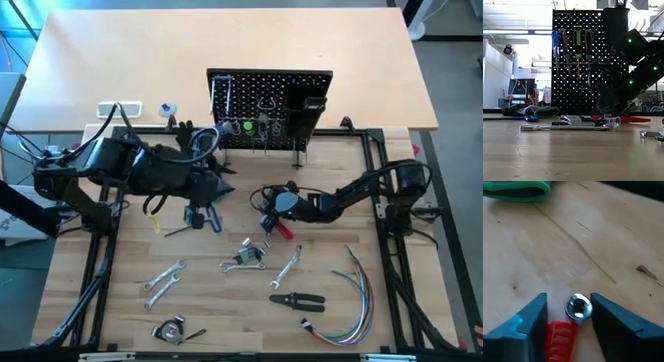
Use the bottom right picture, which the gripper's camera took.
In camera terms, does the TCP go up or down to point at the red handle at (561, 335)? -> down
